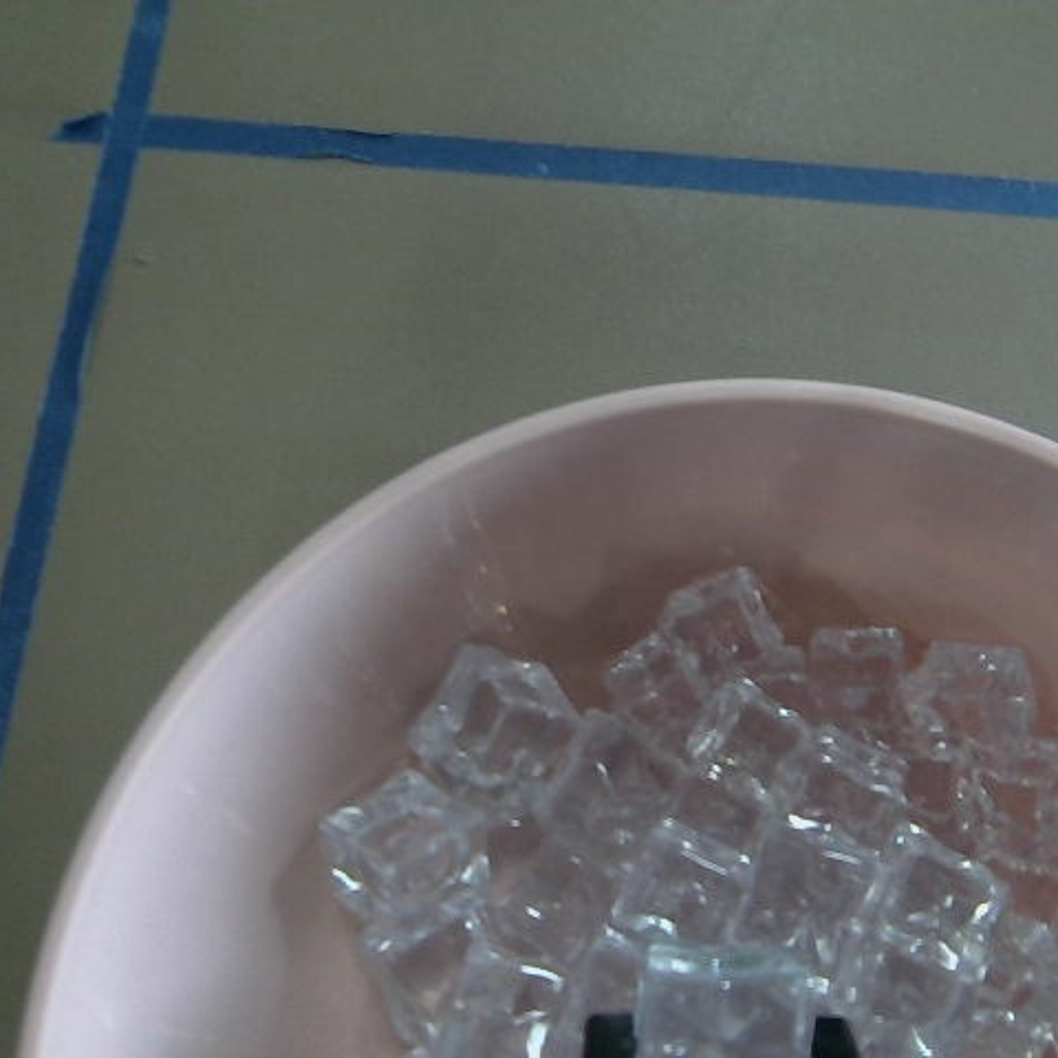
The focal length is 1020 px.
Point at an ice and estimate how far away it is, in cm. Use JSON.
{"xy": [688, 979], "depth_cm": 15.6}
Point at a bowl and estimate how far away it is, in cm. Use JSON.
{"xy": [884, 508], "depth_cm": 17.9}
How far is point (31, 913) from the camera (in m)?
0.234
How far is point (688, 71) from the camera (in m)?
0.276
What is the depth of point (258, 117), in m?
0.275
